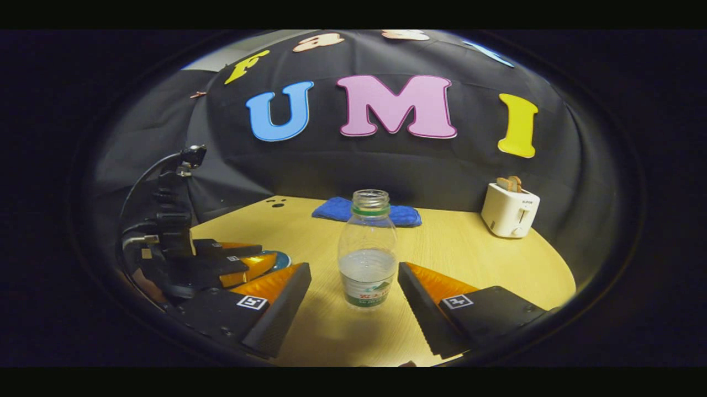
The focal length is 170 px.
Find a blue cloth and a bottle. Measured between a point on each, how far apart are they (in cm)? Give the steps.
Blue cloth: pixel (334, 210), depth: about 55.1 cm
Bottle: pixel (369, 237), depth: about 15.4 cm
Offset in the image plane: about 8.3 cm
Depth offset = 55.1 - 15.4 = 39.7 cm
Straight-line distance = sqrt(offset in the image plane^2 + depth offset^2) = sqrt(8.3^2 + 39.7^2) = 40.6 cm
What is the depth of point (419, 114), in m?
0.404
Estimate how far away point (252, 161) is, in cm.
65.7
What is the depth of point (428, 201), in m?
0.590
